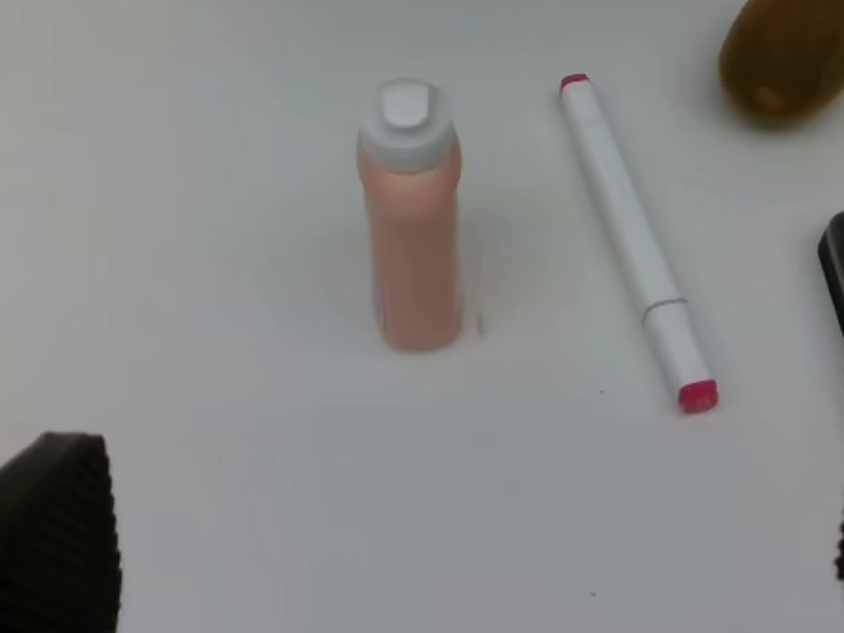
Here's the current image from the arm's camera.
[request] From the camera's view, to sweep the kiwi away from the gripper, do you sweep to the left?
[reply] no
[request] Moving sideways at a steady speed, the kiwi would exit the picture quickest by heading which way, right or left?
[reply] right
